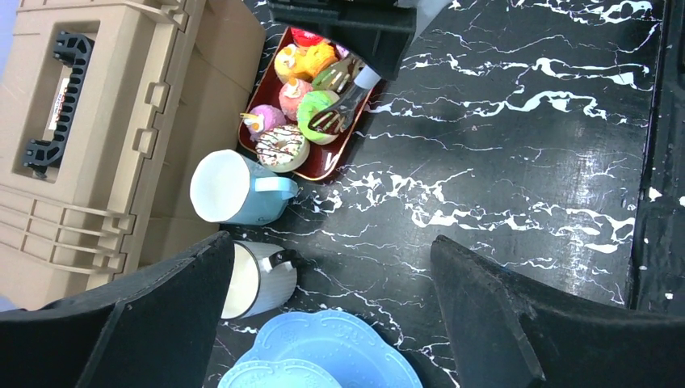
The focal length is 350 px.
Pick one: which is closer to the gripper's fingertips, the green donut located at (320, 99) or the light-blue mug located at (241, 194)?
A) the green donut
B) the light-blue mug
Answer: B
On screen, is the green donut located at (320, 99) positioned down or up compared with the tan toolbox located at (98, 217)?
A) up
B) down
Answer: A
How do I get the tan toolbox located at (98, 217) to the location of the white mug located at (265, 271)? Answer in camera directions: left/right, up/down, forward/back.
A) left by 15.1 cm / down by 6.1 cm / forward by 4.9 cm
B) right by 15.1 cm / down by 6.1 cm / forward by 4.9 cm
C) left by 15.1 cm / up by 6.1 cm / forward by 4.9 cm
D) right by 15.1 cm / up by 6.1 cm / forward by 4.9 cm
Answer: B
